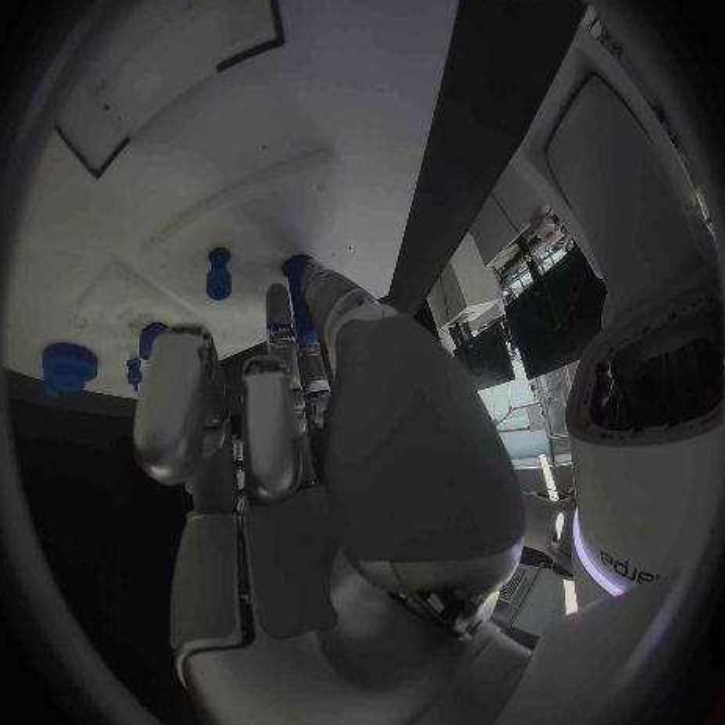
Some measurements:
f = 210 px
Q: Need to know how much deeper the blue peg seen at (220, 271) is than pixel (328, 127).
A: 0.022 m
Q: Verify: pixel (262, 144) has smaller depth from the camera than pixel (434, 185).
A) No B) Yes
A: B
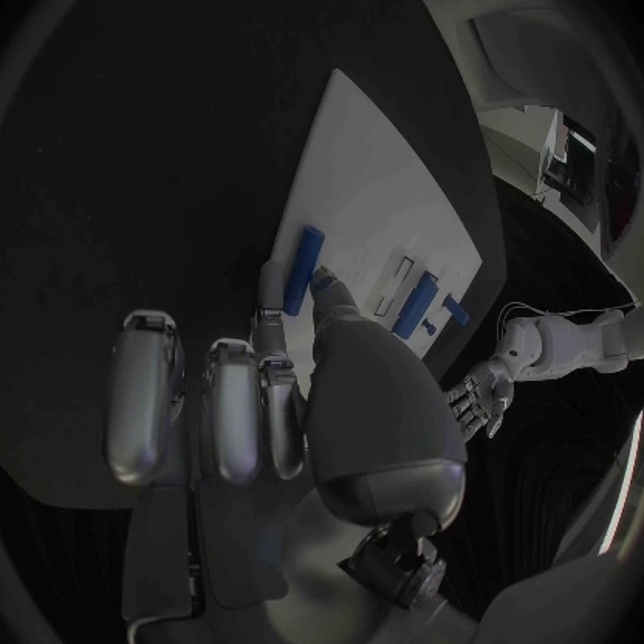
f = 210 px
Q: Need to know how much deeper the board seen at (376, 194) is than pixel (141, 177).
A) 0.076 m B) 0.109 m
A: A
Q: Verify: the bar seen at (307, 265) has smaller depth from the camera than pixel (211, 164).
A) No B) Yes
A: A
